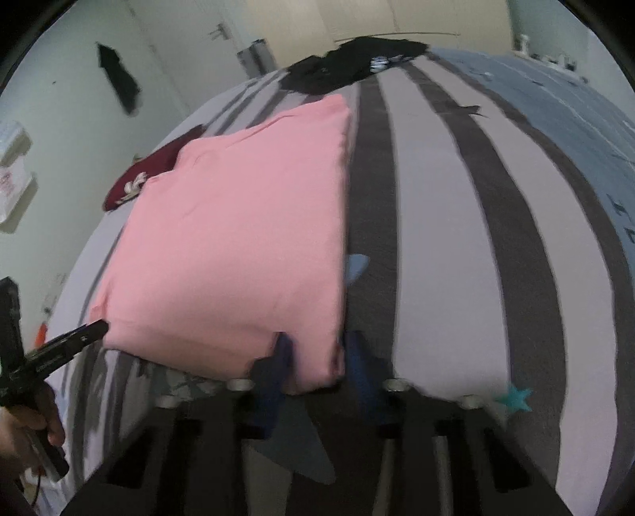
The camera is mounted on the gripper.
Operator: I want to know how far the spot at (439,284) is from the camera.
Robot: 0.122 m
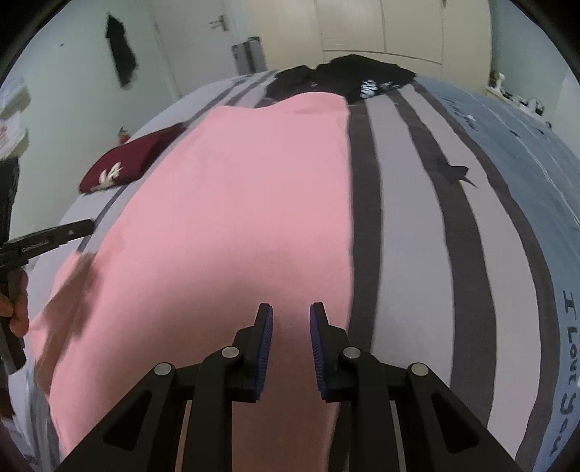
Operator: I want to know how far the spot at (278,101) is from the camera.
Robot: 0.422 m
